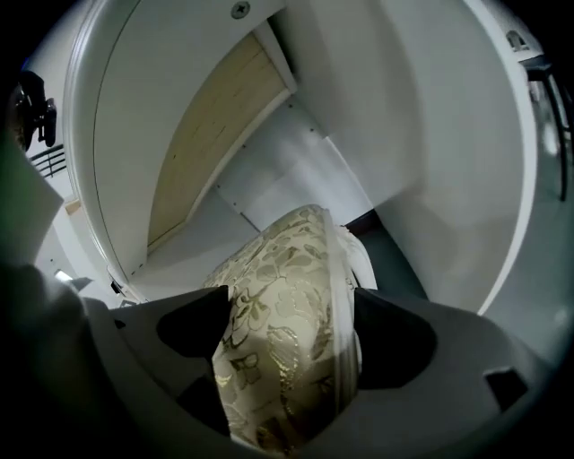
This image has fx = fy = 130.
Now find how far the surface at column 325, row 203 is from the surface at column 212, row 267. Use a full sentence.
The distance from the surface at column 212, row 267 to the surface at column 325, row 203 is 56.8cm.

Answer this for the image: the surface at column 325, row 203 closer to the camera than the surface at column 296, row 103?
No

The surface at column 253, row 211 is how far from the camera? Use a full sentence.
The surface at column 253, row 211 appears at a camera distance of 72.4cm.

Farther one, the surface at column 330, row 177 or the surface at column 212, row 267? Use a full sentence.
For the surface at column 330, row 177 versus the surface at column 212, row 267, the deeper object is the surface at column 330, row 177.

Looking at this photo, what's the depth of the surface at column 286, row 164? Use a full sentence.
The distance between the camera and the surface at column 286, row 164 comes out to 56.5cm.

From where this photo was taken, how far away is the surface at column 317, row 142? Use a full sentence.
The range from the camera to the surface at column 317, row 142 is 49.7cm.

